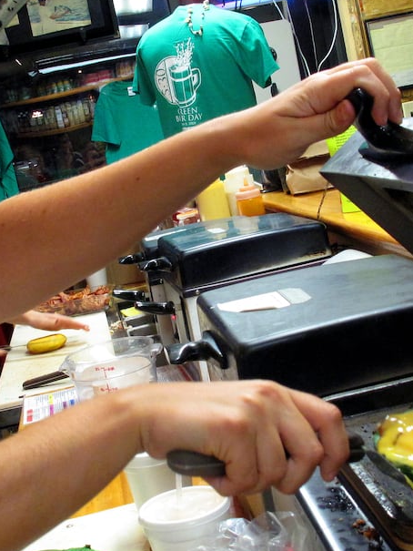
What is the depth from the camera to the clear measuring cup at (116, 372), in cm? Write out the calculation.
Edges: (67, 374), (159, 349)
Actual size across the line of sight ≈ 22.2 cm
Apparent size = √((159 − 67)² + (374 − 349)²) = 95 px
Focal length ≈ 810 px
Distance = focal length × actual size / apparent size = 810 × 22.2 / 95 = 189.3 cm
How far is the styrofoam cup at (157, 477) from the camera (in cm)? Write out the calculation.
Edges: (134, 505), (189, 478)
Actual size across the line of sight ≈ 13.0 cm
Apparent size = √((189 − 134)² + (505 − 478)²) = 61 px
Distance = focal length × actual size / apparent size = 810 × 13.0 / 61 = 172.6 cm
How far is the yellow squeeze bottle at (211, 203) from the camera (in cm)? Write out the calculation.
Edges: (215, 179), (226, 218)
Actual size across the line of sight ≈ 21.2 cm
Apparent size = √((226 − 215)² + (218 − 179)²) = 41 px
Distance = focal length × actual size / apparent size = 810 × 21.2 / 41 = 418.8 cm
